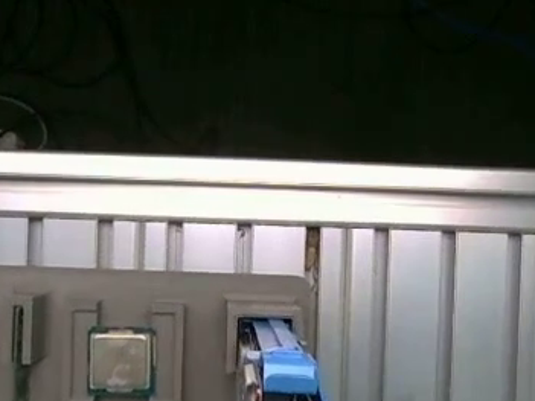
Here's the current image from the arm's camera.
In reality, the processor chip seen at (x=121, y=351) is 3.4 cm wide.
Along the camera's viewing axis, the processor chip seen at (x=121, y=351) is 32.4 cm out.
